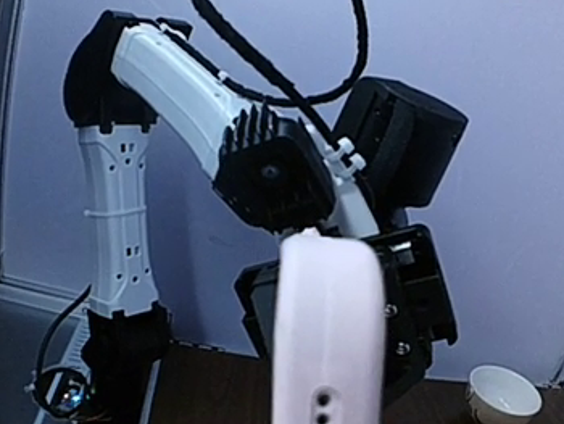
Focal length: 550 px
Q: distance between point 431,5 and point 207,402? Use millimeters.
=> 593 millimeters
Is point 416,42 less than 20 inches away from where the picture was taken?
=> nope
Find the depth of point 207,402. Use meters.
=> 0.670 meters
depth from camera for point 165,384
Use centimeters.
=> 68.2 centimeters
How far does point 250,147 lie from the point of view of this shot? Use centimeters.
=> 21.3 centimeters
